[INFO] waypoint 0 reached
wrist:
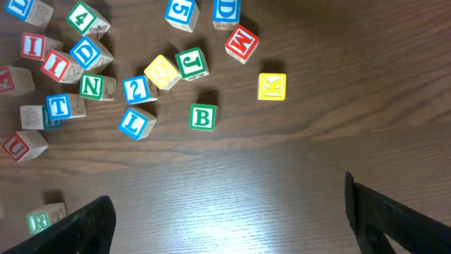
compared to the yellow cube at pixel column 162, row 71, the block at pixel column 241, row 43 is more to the right in this shot.
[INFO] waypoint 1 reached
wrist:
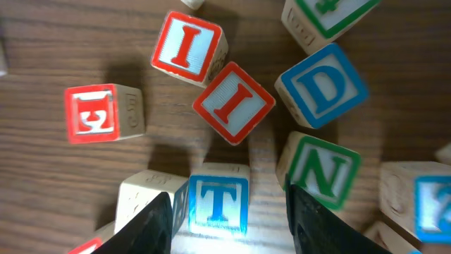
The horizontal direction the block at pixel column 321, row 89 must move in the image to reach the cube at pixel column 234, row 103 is left.
